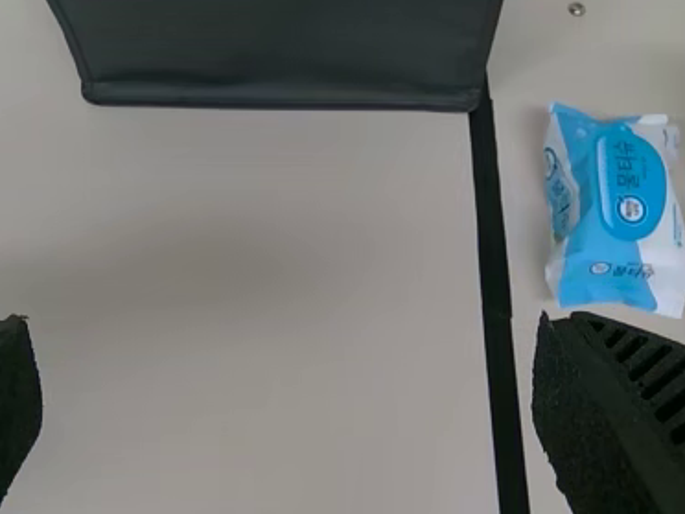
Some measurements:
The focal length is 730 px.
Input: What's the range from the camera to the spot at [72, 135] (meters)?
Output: 0.535
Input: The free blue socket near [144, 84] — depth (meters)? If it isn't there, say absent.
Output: absent
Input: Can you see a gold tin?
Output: No.
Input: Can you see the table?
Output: Yes.
